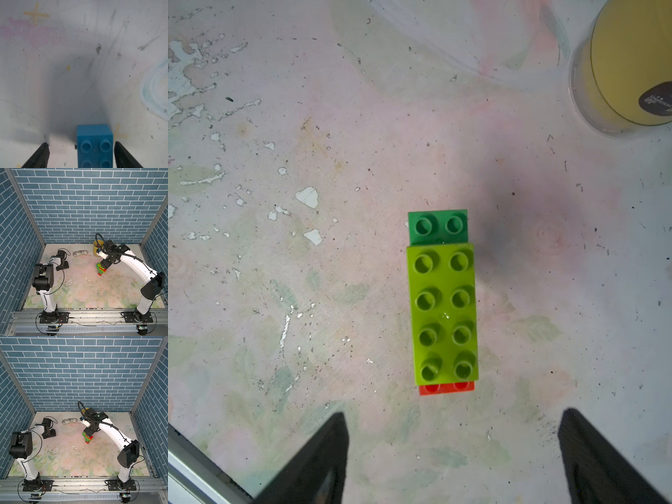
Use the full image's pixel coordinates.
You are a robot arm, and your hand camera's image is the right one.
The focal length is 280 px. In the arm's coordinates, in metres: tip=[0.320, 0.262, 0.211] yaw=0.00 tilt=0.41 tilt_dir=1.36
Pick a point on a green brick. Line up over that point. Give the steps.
Green brick: at (437, 227)
Where the gripper would land: (441, 360)
Gap right in the image ≈ -0.002 m
Gap up in the image ≈ 0.063 m
Image right, in the arm's axes = (cos(yaw), sin(yaw)) = (cos(0.00), sin(0.00)) = (1.000, 0.000)
Image up, in the arm's axes = (-sin(yaw), cos(yaw)) = (0.000, 1.000)
Move = gap right × image right + gap up × image up = -0.002 × (1.000, 0.000) + 0.063 × (0.000, 1.000) = (-0.002, 0.063) m
New position = tip + move = (0.320, 0.262) + (-0.002, 0.063) = (0.318, 0.325) m
Distance to move = √((-0.002)² + 0.063²) = 0.063 m
Lined up already (within 0.02 m)? 0.063 ≥ 0.02, so no
